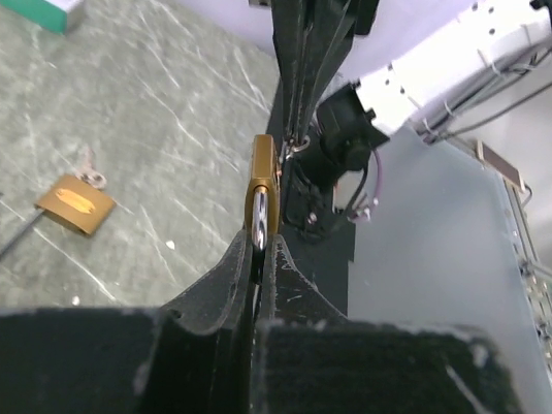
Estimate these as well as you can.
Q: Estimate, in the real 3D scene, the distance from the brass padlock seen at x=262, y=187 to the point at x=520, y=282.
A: 746 millimetres
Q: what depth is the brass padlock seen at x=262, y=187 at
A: 143 millimetres
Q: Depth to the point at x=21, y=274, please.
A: 350 millimetres
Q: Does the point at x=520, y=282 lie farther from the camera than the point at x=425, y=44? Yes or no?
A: yes
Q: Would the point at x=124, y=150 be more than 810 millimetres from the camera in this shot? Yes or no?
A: no
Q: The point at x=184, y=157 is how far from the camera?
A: 500 millimetres
